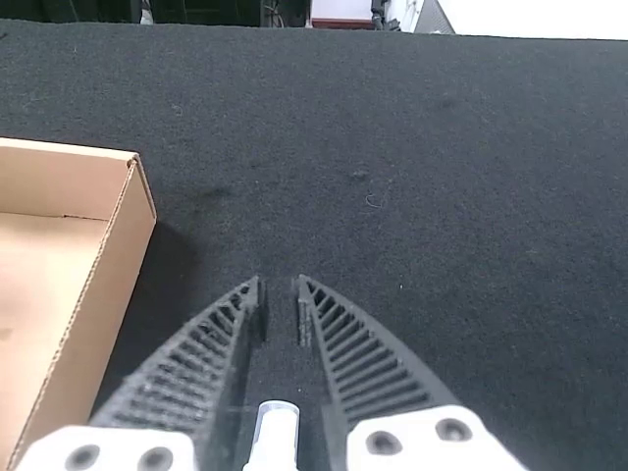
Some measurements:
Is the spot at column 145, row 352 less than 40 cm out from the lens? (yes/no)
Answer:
yes
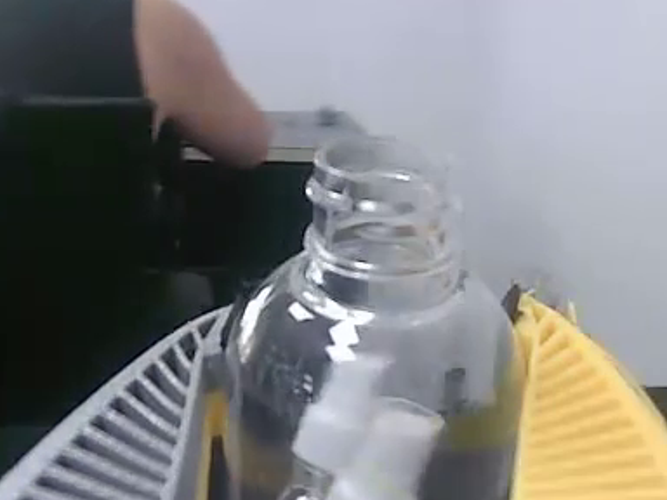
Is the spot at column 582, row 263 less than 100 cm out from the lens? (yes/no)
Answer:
no
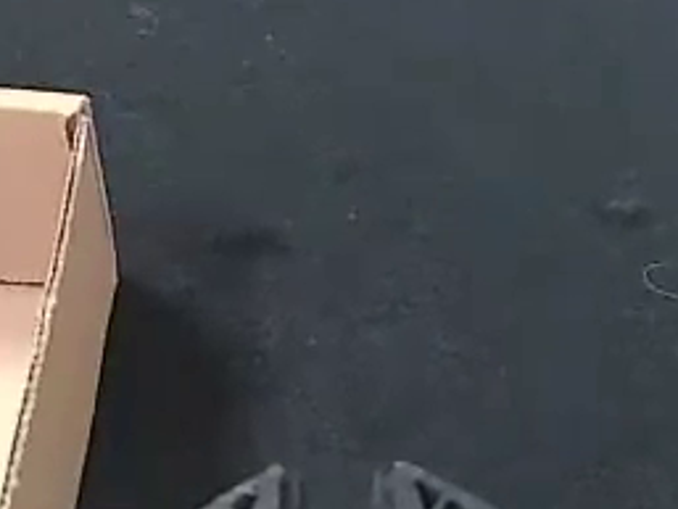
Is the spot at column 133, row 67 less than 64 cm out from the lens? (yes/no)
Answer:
yes
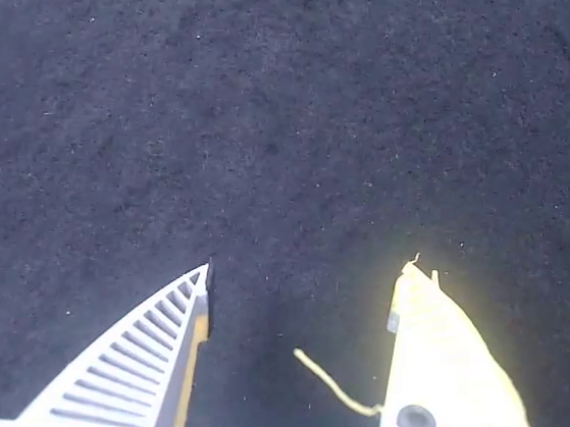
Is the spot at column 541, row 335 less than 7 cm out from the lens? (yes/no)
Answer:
no
